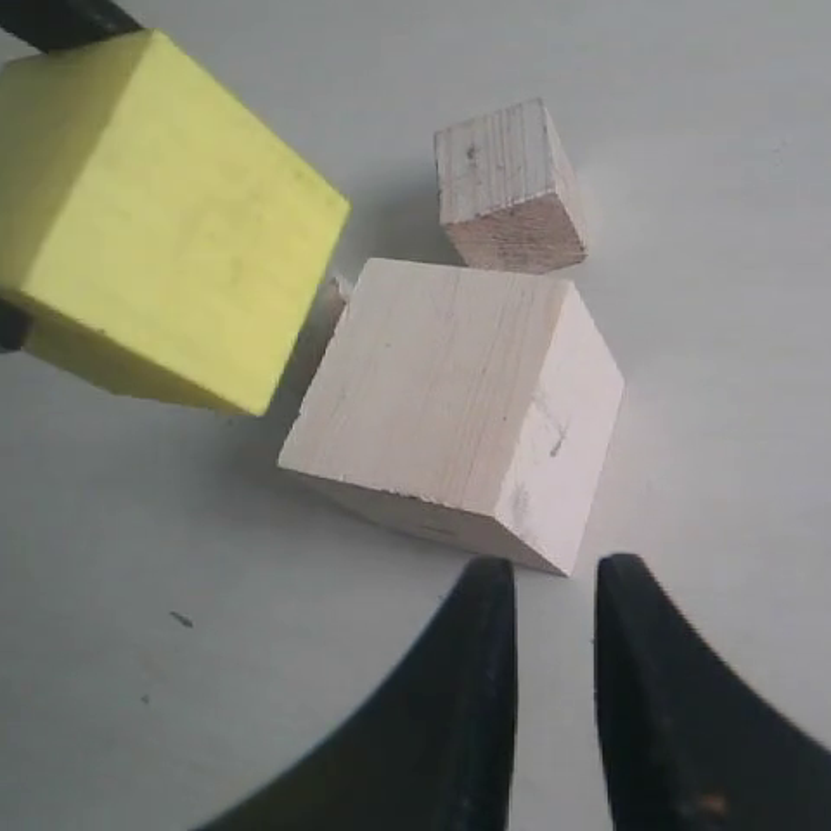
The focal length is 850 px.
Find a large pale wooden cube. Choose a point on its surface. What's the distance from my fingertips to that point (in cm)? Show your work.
Where the fingertips would meet: at (555, 622), depth: about 12.0 cm
Large pale wooden cube: at (456, 419), depth: about 26.3 cm
Forward = object depth - fingertip depth = 26.3 - 12.0 = 14.3 cm
Right of the fingertips: about -2.9 cm
Down from the fingertips: about -2.2 cm
Total distance = sqrt(forward^2 + right^2 + down^2) = sqrt(14.3^2 + (-2.9)^2 + (-2.2)^2) = 14.8 cm
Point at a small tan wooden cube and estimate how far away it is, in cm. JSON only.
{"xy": [509, 199], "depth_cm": 33.2}
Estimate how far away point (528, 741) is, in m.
0.295
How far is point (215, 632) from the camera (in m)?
0.356
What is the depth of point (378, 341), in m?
0.285
